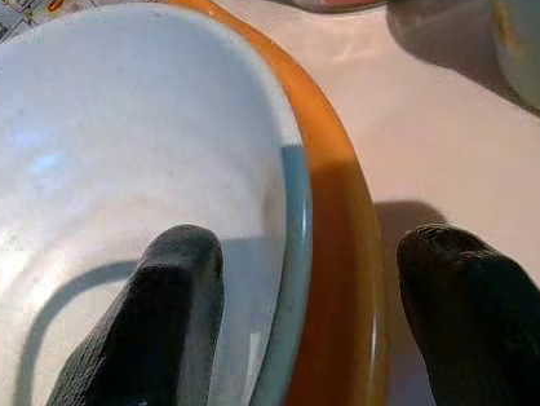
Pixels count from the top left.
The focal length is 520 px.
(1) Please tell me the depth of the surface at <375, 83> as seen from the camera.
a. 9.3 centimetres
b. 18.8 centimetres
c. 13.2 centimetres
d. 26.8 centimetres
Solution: b. 18.8 centimetres
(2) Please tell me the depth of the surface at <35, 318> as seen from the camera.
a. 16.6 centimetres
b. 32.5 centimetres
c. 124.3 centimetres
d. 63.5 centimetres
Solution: a. 16.6 centimetres
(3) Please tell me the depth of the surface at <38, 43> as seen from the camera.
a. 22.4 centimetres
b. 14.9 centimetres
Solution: b. 14.9 centimetres
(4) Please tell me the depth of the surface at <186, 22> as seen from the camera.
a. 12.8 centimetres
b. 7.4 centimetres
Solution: a. 12.8 centimetres
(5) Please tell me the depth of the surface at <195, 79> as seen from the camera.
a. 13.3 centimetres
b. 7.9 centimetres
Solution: a. 13.3 centimetres
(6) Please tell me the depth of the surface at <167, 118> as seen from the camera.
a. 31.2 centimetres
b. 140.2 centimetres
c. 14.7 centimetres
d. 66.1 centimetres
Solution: c. 14.7 centimetres
